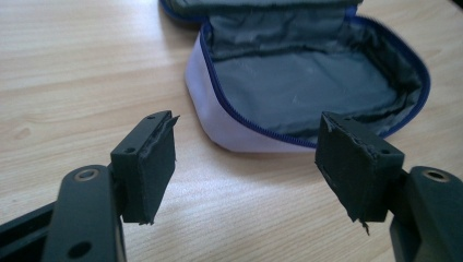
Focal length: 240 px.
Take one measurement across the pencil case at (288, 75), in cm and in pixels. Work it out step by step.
Actual span ≈ 21.9 cm
Edge pixels: (186, 75), (428, 75)
Span in the image = 428 − 186 = 242 px
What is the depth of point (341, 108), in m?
0.218
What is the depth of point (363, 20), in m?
0.255
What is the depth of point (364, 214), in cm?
7.7
